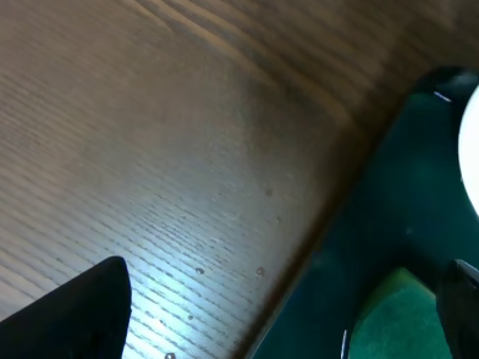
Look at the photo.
The green sponge located at (397, 332) is located 15.5 cm from the end effector's fingertips.
